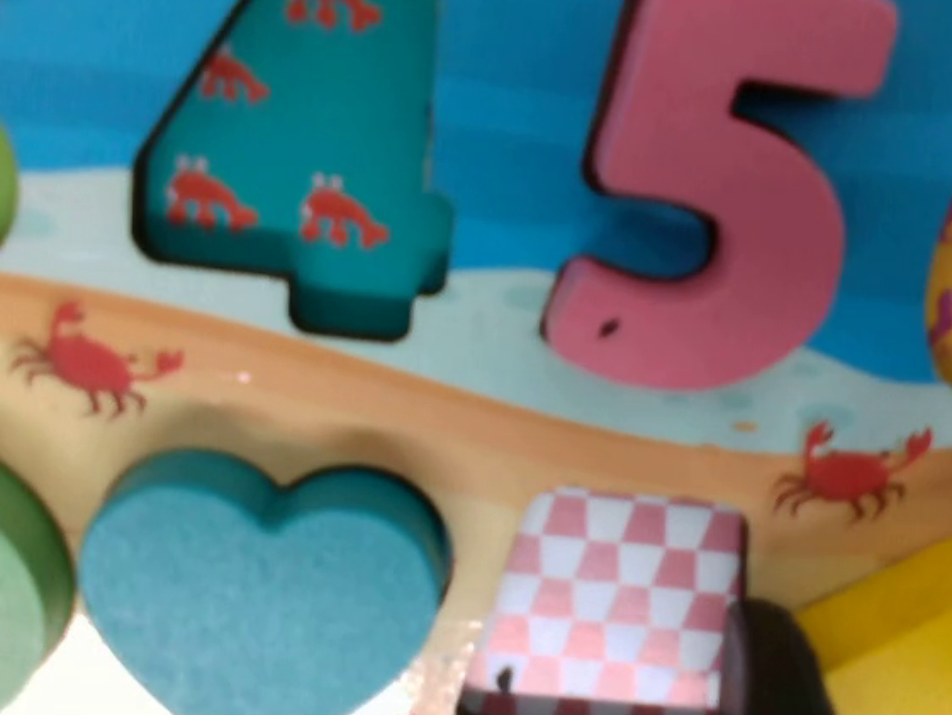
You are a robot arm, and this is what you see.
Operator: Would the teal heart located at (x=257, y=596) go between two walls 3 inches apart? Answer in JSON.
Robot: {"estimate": true}
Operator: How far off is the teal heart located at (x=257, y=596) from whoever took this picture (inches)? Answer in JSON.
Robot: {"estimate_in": 4.3}
